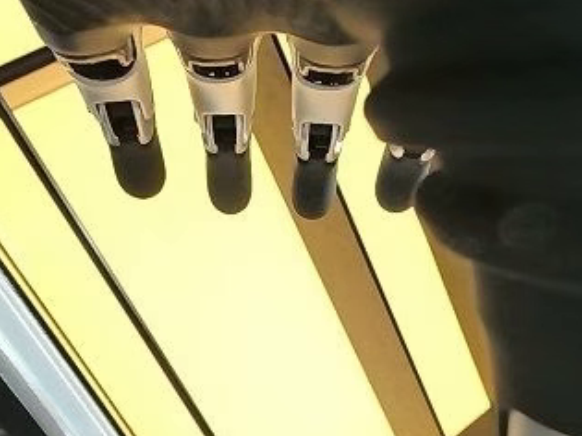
- Would you say the spot at 477,281 lies more than 4 cm from where the camera is? Write 1 for yes and 0 for no.
= 1
- Find the depth of the spot at 557,98. Use cm. Round it.
= 6
- Which is further off, the spot at 398,67 or the spot at 132,106?
= spot at 132,106
- How far does the spot at 281,26 lie from the point of view of this shot, in cm? Round it.
= 9
